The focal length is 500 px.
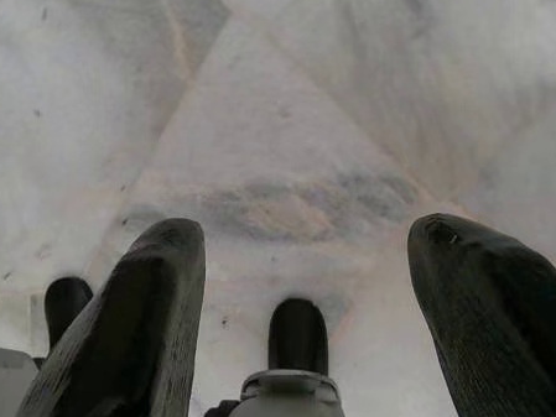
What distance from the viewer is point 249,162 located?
666mm

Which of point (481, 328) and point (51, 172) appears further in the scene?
point (51, 172)

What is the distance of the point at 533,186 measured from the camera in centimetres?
66.1

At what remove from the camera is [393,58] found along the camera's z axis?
0.667 m

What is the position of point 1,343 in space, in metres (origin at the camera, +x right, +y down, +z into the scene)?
(-0.389, 0.190, 0.679)

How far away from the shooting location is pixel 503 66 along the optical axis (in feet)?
2.179

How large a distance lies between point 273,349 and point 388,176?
266 millimetres

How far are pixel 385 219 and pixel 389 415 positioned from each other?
0.809ft

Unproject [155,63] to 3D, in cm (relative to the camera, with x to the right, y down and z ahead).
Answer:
(-17.2, -20.2, 67.8)

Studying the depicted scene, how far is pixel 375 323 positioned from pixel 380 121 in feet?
0.853

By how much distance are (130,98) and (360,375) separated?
48.0 centimetres

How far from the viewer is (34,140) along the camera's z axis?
684 millimetres

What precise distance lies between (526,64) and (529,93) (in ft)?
0.122

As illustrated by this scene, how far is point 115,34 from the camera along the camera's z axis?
68.3 centimetres

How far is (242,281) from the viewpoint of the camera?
2.168ft

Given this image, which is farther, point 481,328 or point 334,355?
point 334,355

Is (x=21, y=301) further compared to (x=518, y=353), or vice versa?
(x=21, y=301)

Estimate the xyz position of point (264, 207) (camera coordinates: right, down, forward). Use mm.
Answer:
(-20, -3, 663)

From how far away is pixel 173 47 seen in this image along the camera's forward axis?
678 millimetres

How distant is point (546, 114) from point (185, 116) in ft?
1.541

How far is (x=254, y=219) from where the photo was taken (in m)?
0.663
